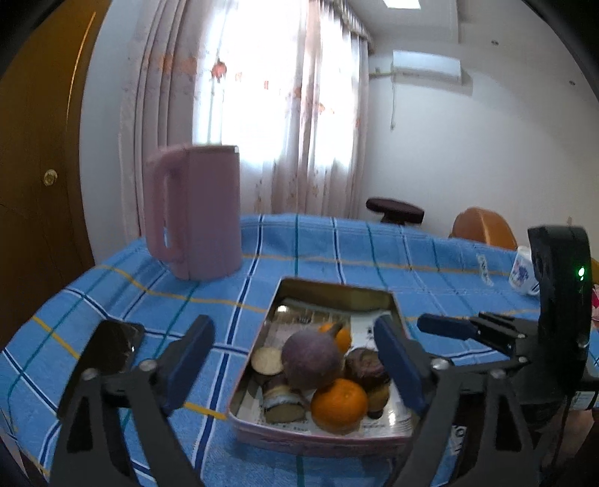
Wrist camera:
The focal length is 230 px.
[request] Distance to the orange chair at <483, 227> exceeds distance to the stem at <336, 327> by how much (cm)? Answer in JSON.
[reply] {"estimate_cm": 91.2}
[request] Which is nearest the camera out of the pink-rimmed metal tin at <337, 294> and the dark brown fruit at <365, 367>? Answer in JSON.
[reply] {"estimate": "dark brown fruit"}
[request] Does the black phone at <109, 352> lie beyond 12cm of the camera? Answer in JSON.
[reply] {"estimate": true}
[request] Distance of the surface at <253, 232> from the lens (cm)? Answer in JSON.
[reply] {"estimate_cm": 47.1}
[request] How far is the pink kettle at <195, 214> from where the picture was taken (cm)? Answer in JSON.
[reply] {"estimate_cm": 30.9}
[request] How far back from the lens is the surface at <434, 402> (cm)? Answer in JSON.
[reply] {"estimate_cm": 5.0}
[request] How far does the surface at <208, 379> lie from the point of view of this shot (cm)? Answer in JSON.
[reply] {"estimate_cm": 18.7}
